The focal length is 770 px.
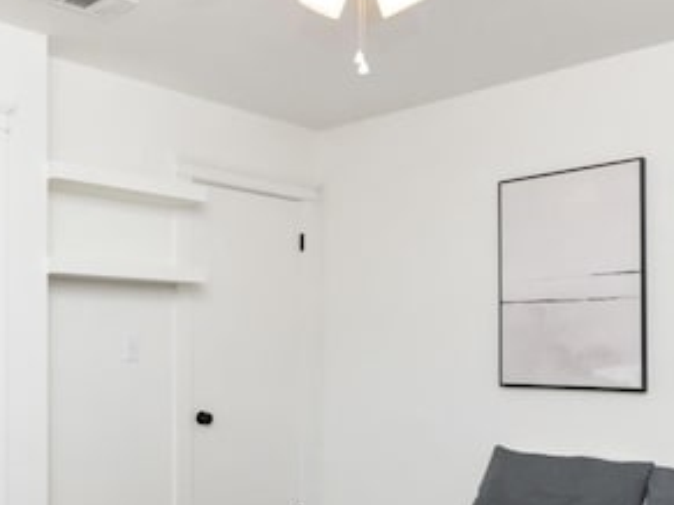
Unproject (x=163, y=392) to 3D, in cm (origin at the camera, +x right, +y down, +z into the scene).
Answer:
(-81, 65, 346)

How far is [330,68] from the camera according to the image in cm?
334

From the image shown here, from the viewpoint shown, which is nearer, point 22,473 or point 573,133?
point 22,473

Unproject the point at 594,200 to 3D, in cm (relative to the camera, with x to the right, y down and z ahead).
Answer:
(104, -20, 333)

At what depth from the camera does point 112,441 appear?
10.6 ft

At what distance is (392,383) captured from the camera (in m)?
3.87

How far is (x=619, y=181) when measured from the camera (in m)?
3.27

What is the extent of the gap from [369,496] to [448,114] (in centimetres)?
193

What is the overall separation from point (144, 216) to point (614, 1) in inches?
80.0

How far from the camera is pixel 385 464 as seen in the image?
12.6 ft

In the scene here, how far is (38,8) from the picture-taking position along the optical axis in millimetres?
2671

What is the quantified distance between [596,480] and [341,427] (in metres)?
1.44

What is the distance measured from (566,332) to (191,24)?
1.95 m

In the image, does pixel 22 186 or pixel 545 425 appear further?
pixel 545 425

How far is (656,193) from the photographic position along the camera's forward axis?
10.5 ft

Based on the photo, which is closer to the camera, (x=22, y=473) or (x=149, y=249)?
(x=22, y=473)

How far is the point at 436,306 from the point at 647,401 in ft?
3.37

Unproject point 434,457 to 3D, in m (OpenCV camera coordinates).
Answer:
(0.46, 0.99, 3.68)

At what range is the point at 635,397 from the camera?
316cm

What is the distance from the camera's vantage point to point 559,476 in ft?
10.0

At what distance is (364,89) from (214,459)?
189 cm
